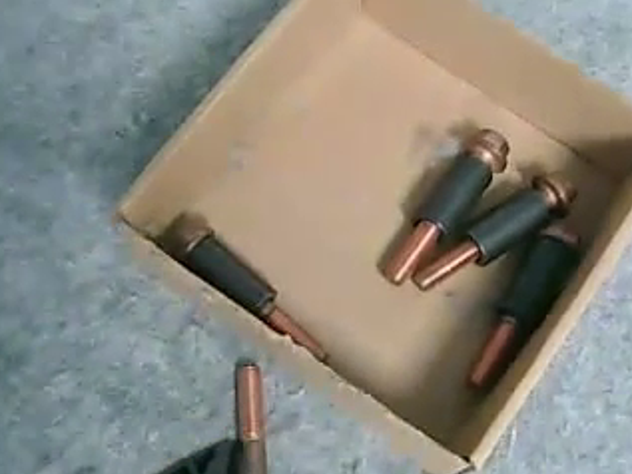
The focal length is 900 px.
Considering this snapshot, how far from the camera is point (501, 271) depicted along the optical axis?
37.0cm

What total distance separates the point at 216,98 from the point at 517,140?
0.441 feet

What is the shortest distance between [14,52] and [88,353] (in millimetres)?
142

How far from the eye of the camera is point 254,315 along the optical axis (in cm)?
34.7

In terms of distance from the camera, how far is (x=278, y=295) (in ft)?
1.207

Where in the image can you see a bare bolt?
[248,463]

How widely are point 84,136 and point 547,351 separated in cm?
21.4

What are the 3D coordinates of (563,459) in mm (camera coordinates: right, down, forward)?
(98, 88, 351)

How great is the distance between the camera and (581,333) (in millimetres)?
372

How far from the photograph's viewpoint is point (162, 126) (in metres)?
0.395

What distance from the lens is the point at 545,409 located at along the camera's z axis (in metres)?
0.358

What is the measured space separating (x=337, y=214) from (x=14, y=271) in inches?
5.30

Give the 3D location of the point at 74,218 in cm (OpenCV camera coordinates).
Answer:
(-10.0, -0.8, 37.4)

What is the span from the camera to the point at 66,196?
0.377m

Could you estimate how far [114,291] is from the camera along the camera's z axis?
36.3 centimetres
